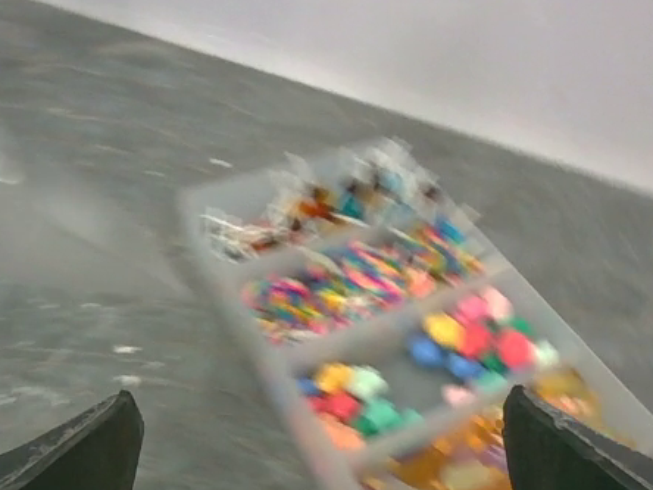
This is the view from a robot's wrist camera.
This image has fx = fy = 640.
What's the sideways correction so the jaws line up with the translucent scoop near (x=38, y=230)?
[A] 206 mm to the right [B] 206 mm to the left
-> [B]
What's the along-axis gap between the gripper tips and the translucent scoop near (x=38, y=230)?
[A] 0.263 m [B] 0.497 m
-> [A]
